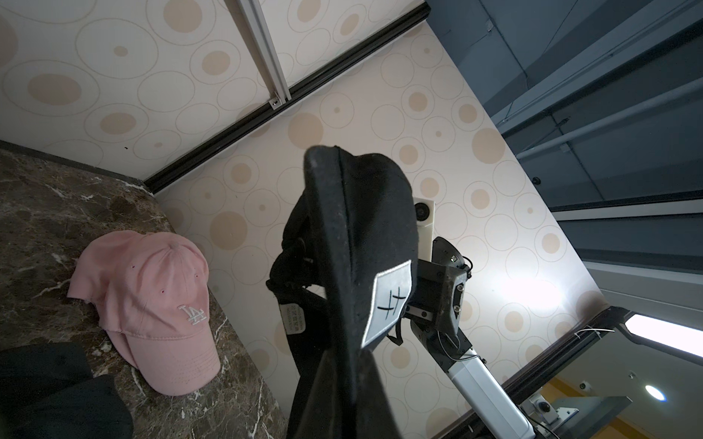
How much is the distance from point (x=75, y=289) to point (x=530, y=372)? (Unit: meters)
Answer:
Roughly 1.014 m.
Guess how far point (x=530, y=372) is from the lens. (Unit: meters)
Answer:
Roughly 0.725 m.
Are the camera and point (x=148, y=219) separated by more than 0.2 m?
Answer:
Yes.
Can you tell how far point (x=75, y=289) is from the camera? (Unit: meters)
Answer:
Roughly 0.327 m.
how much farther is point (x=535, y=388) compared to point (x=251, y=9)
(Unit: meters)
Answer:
Roughly 0.287 m.
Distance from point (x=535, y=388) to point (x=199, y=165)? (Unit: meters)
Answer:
Roughly 1.118 m.
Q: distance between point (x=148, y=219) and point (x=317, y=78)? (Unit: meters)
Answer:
Roughly 0.559 m.
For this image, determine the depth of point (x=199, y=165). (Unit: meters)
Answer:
Roughly 0.718 m.
